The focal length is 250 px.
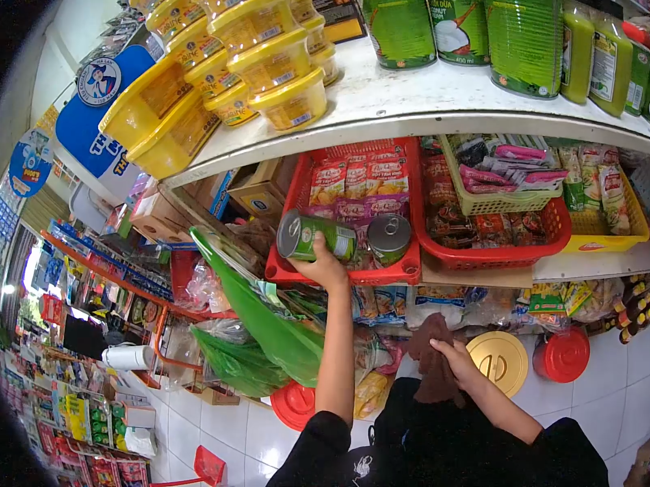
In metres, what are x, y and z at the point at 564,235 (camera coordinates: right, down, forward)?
(0.415, -0.015, 0.290)

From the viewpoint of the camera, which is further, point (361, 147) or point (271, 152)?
point (361, 147)

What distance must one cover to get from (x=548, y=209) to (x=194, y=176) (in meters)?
0.61

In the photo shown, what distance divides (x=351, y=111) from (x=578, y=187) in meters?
0.57

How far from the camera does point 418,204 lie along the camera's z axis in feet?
1.42

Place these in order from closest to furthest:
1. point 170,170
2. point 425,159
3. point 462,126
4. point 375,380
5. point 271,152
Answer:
point 462,126
point 271,152
point 170,170
point 425,159
point 375,380

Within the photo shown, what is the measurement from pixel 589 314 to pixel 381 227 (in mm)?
854

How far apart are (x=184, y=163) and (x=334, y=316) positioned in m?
0.31

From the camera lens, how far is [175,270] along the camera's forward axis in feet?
3.05

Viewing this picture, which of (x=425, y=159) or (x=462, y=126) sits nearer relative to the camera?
(x=462, y=126)

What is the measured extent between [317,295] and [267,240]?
160mm

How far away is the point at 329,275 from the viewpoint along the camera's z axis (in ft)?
1.25

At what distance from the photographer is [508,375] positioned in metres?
0.70

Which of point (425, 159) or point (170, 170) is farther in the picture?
point (425, 159)

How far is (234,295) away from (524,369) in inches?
42.09

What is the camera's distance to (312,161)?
719mm

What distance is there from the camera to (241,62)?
0.15 m

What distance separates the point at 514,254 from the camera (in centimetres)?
35.1

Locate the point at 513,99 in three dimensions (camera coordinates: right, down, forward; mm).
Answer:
(151, -122, 138)

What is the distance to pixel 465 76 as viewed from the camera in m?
0.18

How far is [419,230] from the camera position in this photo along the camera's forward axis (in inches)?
15.70

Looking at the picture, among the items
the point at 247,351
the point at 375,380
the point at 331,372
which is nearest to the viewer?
the point at 331,372

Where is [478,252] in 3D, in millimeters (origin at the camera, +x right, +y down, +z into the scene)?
(261, 15, 373)
